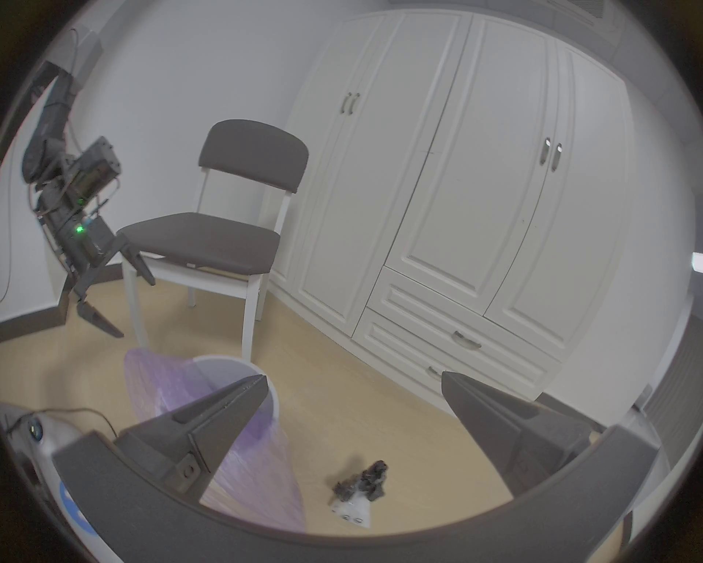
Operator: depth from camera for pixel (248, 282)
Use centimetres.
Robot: 37.8 centimetres
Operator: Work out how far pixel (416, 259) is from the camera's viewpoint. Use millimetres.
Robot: 648 millimetres
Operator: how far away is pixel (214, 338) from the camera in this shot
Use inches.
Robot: 24.6 inches
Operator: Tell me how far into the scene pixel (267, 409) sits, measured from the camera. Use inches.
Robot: 12.5 inches
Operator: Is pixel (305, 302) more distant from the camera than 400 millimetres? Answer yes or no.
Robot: yes
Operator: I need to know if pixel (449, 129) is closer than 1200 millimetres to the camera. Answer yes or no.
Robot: yes
